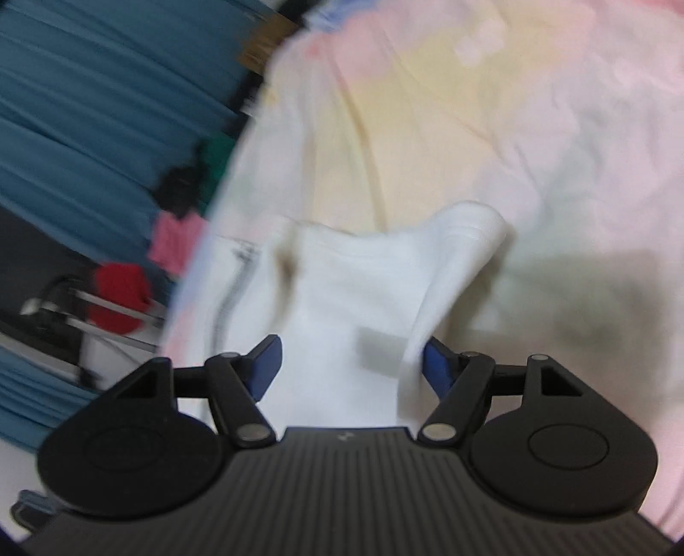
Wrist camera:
* **distance camera to the spot at x=311, y=113:** 42.5 centimeters
* **greater camera distance (the spot at x=174, y=156, the spot at x=431, y=45):** the spot at x=174, y=156
* **closer to camera (the spot at x=435, y=40 vs the spot at x=126, y=300):** the spot at x=435, y=40
* **the spot at x=178, y=86 depth (from camera):** 118.7 centimeters
* **distance camera to the spot at x=214, y=86:** 128.5 centimeters
